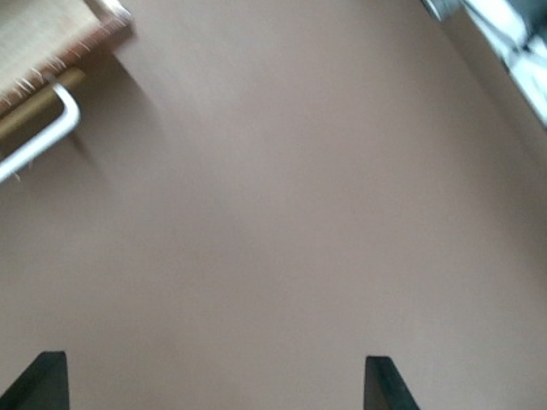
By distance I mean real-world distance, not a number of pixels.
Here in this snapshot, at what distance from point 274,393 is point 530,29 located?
55.7 centimetres

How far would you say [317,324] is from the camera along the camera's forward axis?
2.039 feet

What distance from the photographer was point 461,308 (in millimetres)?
652

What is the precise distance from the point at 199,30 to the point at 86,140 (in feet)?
0.60

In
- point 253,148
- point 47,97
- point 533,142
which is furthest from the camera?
point 533,142

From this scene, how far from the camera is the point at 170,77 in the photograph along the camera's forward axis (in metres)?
0.58

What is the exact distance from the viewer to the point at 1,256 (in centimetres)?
55.7

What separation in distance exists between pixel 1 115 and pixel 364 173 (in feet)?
1.33

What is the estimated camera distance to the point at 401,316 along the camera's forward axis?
0.64 meters

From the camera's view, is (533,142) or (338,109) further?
(533,142)

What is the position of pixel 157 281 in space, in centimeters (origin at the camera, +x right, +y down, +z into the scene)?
(-13.6, 8.9, 58.7)

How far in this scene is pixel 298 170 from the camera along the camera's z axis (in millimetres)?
610

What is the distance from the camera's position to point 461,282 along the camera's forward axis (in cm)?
65.1

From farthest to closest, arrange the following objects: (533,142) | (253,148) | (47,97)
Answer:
(533,142)
(253,148)
(47,97)

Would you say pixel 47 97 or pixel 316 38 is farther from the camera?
pixel 316 38

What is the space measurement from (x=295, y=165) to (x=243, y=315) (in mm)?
190

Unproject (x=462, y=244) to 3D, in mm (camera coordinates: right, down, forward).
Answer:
(239, 50, 650)

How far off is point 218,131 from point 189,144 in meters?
0.04

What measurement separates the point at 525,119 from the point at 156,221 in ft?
1.59

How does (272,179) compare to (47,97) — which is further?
(272,179)

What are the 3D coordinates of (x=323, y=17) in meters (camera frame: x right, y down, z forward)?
(0.060, -0.228, 0.608)

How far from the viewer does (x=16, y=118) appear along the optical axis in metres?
0.41

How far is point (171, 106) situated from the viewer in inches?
22.92
